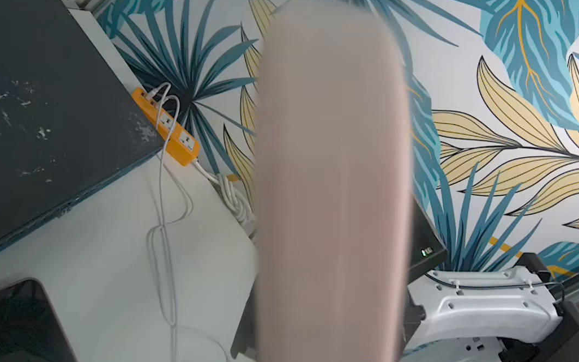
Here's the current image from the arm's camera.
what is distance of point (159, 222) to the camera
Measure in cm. Somewhere near 59.5 cm.
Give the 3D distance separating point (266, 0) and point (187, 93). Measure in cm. The distance is about 25.0 cm.
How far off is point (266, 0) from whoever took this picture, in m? It's 0.684 m away.
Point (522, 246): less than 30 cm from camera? No.
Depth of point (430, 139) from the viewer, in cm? 70.9 cm, roughly.
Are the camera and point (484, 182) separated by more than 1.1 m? No.
